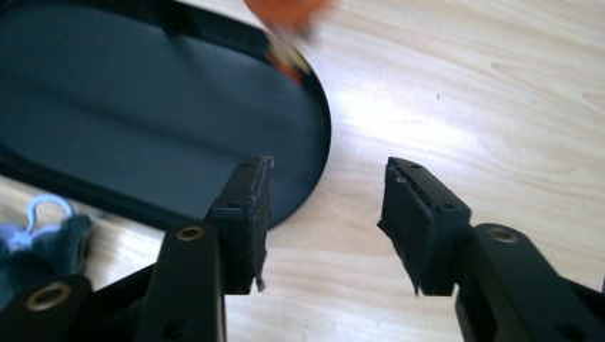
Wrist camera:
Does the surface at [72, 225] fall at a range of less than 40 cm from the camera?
yes

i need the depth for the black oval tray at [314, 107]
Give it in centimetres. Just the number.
23.9

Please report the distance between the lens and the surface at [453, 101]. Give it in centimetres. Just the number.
24.3

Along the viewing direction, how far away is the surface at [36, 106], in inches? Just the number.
9.4

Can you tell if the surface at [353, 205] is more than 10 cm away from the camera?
yes

